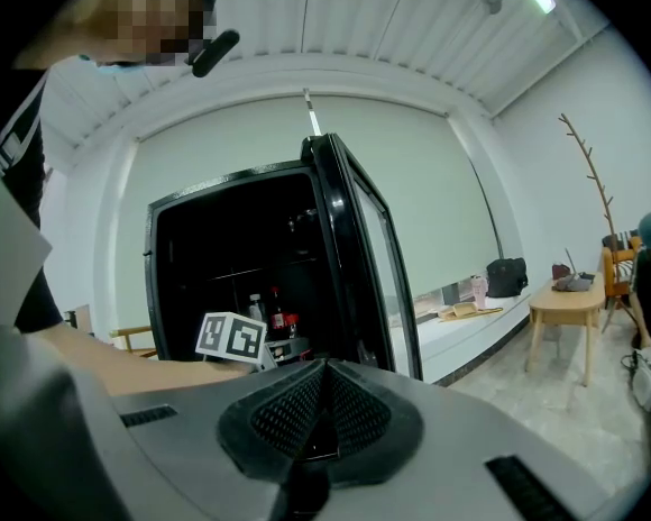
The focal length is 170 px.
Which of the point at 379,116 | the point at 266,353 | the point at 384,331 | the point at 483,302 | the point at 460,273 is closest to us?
the point at 384,331

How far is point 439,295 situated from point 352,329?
51.02 inches

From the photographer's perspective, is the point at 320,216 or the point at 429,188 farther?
the point at 429,188

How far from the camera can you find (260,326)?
0.246m

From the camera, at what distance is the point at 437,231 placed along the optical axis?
1.177 m

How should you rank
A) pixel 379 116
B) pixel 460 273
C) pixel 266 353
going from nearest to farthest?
1. pixel 266 353
2. pixel 460 273
3. pixel 379 116

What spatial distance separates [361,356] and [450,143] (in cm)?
235.8

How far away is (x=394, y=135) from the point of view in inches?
50.58

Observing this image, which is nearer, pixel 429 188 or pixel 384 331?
pixel 384 331

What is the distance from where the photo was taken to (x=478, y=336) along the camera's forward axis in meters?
0.852

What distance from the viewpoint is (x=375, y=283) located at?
0.677 feet

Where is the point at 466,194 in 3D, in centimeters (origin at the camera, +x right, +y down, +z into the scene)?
(139.0, -67.0, 132.4)

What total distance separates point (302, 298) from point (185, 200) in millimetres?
413

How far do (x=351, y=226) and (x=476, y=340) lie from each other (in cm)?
132.1

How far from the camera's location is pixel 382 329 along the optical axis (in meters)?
0.198

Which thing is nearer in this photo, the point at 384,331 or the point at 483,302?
the point at 384,331

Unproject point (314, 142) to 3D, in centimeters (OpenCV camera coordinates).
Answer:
(-1.8, -19.7, 24.8)

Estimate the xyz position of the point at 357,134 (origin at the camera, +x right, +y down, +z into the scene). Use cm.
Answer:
(26.3, -106.0, 121.8)

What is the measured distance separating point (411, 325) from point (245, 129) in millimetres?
1703

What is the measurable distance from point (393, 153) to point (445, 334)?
141.7cm

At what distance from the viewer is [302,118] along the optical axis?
1.189 m

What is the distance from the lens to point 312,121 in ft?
3.905

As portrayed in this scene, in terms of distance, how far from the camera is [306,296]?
1.767 feet
